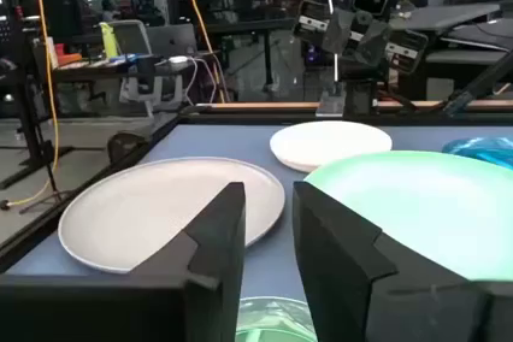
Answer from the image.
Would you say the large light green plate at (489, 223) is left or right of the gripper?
right
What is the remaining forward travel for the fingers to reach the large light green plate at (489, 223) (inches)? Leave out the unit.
9.2
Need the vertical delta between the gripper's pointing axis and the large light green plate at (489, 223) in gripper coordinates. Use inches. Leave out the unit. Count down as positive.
6.5
